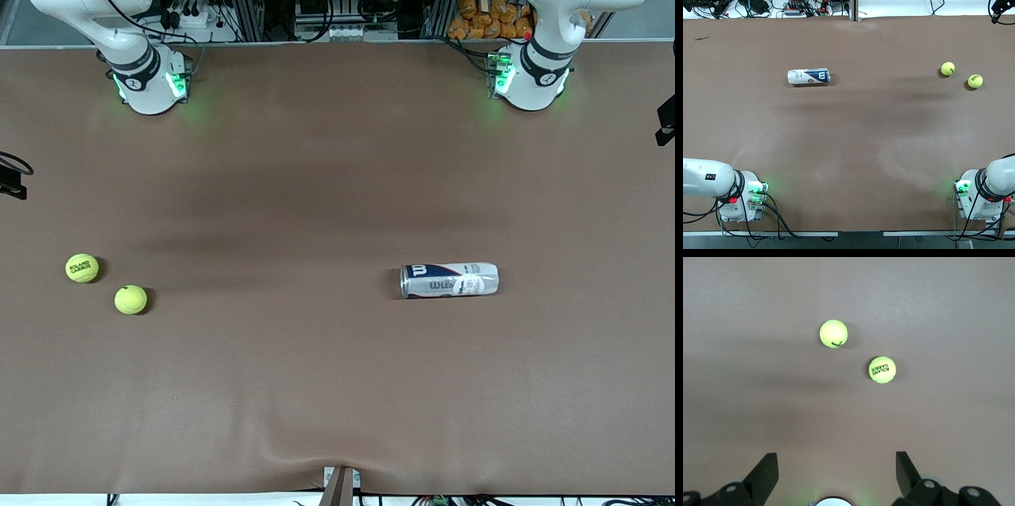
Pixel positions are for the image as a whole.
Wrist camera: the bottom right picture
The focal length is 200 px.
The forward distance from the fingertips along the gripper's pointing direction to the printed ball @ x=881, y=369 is 13 inches.
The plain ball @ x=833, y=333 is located 14 inches from the end effector's fingertips.
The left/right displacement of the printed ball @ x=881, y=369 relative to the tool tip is 4 inches right.
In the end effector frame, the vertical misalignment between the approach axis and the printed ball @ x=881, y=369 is 2 inches up.
